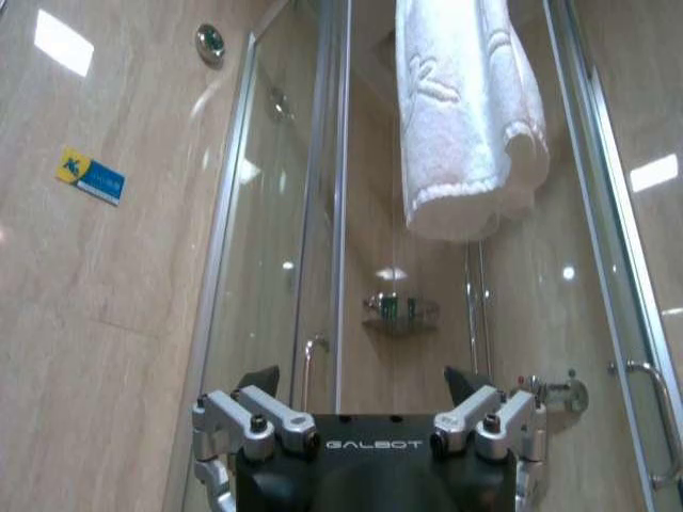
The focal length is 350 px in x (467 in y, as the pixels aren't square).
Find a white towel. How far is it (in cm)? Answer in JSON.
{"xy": [473, 125], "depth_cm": 51.0}
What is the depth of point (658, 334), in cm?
83.0
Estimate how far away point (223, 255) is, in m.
0.934
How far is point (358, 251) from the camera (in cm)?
141.6
